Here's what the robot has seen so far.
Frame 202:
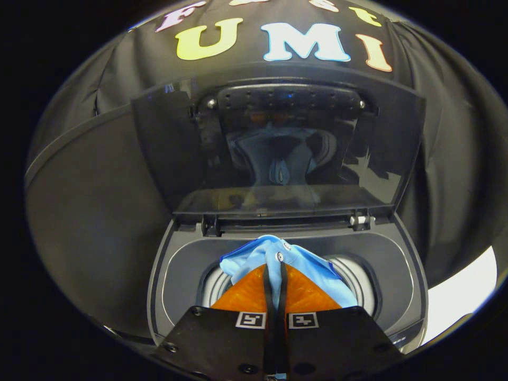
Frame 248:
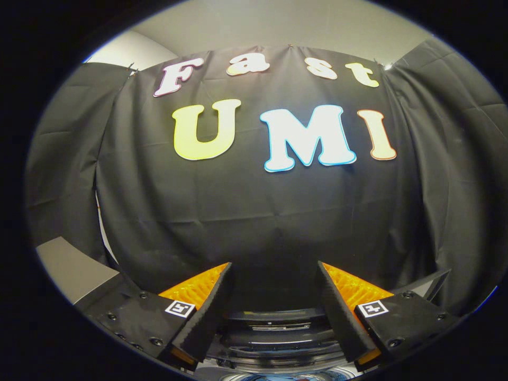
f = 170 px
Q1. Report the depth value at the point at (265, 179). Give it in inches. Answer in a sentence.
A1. That's 25.3 inches.

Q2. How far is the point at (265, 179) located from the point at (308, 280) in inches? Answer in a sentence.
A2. That's roughly 20.0 inches.

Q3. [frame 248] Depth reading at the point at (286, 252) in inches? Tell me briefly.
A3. Depth: 24.2 inches.

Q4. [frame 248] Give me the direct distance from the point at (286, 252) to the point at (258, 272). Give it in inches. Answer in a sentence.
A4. The distance is about 6.2 inches.

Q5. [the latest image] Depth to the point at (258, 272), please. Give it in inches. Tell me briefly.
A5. 25.0 inches or so.

